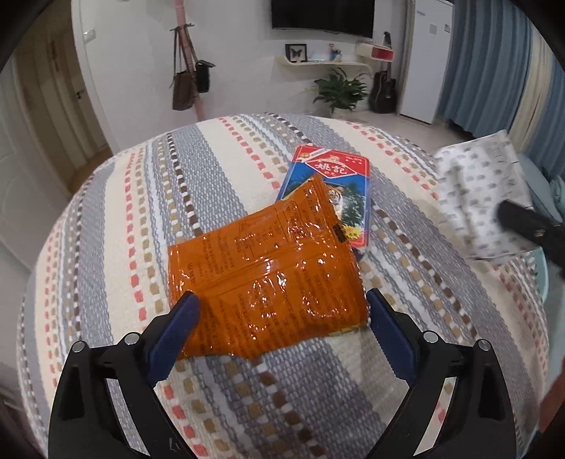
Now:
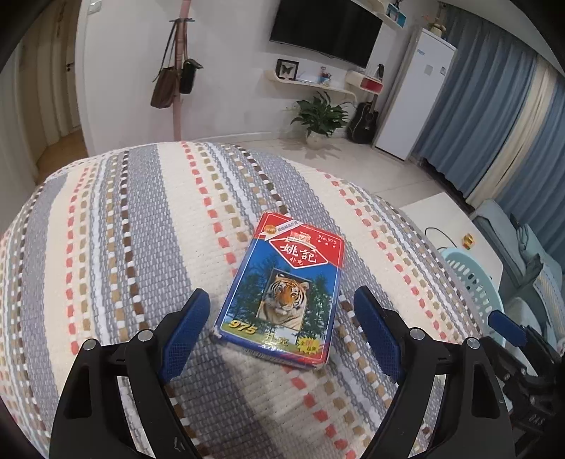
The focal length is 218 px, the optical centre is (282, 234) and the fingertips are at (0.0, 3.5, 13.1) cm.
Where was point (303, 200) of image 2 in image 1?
[330, 141]
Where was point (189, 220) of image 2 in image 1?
[235, 165]
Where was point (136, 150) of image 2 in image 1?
[177, 131]
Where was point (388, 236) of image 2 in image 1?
[411, 163]
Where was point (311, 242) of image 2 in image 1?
[340, 161]
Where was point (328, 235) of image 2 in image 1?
[354, 156]
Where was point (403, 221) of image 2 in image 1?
[423, 152]
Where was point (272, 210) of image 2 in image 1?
[304, 145]
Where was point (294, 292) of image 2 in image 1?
[331, 193]
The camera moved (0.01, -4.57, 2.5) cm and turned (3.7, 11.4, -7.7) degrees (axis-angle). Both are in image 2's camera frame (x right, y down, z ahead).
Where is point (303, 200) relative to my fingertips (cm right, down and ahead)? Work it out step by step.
Same point in image 1: (330, 141)
Lens distortion: too large to triangulate
Depth by eye ~ 18.5 cm
Right of the camera = (x - centre x) * depth / focal length = (303 - 282) * 18.5 / 218 = 1.8 cm
Down from the camera = (y - centre y) * depth / focal length = (200 - 234) * 18.5 / 218 = -2.9 cm
Offset = (right, down, depth) - fingertips = (1.8, -2.9, 18.5) - (0.0, 3.5, 13.1) = (1.8, -6.4, 5.4) cm
Between the fingers? no
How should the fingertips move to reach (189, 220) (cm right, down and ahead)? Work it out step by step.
Same point in image 1: (235, 165)
Lens distortion: too large to triangulate
Depth by eye ~ 14.7 cm
Right of the camera ~ -6.7 cm
Down from the camera ~ -1.1 cm
Offset = (right, down, depth) - fingertips = (-6.7, -1.1, 14.7) - (0.0, 3.5, 13.1) = (-6.7, -4.6, 1.6) cm
Between the fingers? no
